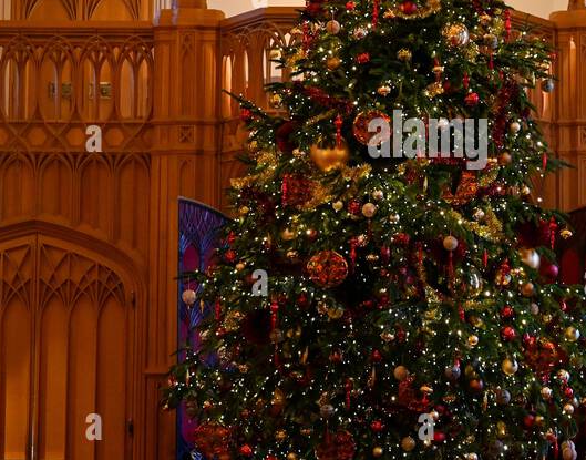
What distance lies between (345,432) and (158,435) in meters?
3.32

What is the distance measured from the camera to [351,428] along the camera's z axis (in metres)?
9.48

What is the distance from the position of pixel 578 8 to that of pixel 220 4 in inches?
147

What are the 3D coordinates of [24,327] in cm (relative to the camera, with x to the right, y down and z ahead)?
(-196, 72, 1294)

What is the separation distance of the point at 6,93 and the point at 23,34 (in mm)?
581

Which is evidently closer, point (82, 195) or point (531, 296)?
point (531, 296)

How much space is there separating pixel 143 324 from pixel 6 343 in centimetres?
108

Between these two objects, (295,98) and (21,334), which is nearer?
(295,98)

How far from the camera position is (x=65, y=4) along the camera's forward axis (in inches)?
619

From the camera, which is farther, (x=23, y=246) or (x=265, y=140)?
(x=23, y=246)

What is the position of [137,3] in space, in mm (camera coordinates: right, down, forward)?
(-1389, -2031, 15653)

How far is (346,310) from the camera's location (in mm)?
9643

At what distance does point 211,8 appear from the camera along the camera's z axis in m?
14.2

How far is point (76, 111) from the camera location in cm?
1290

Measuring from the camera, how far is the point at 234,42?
1277cm

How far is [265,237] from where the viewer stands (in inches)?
387

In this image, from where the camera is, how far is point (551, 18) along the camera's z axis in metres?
12.7

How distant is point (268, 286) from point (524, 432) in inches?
64.7

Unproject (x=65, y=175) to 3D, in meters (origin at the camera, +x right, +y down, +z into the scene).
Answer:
(-1.66, -0.40, 12.89)

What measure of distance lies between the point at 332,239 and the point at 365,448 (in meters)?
1.15

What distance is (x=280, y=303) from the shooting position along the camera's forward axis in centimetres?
963
